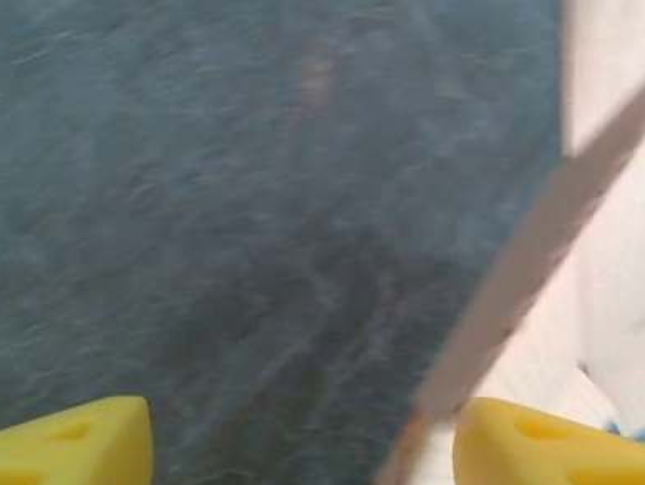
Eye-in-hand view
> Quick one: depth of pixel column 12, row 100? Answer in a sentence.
Pixel column 12, row 100 sits 16.1 centimeters from the camera.
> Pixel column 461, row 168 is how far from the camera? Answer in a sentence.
In this image, the depth of pixel column 461, row 168 is roughly 25.6 centimeters.
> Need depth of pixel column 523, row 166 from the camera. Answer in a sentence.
Seen from the camera, pixel column 523, row 166 lies at a depth of 27.8 centimeters.
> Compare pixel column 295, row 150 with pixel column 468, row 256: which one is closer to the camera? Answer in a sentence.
Of pixel column 295, row 150 and pixel column 468, row 256, nearest the camera position is pixel column 295, row 150.
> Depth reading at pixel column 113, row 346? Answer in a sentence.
Looking through the camera, pixel column 113, row 346 is about 17.2 centimeters away.
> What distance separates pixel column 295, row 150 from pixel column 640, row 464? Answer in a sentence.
Measured in 3D, the distance from pixel column 295, row 150 to pixel column 640, row 464 is 15.4 centimeters.
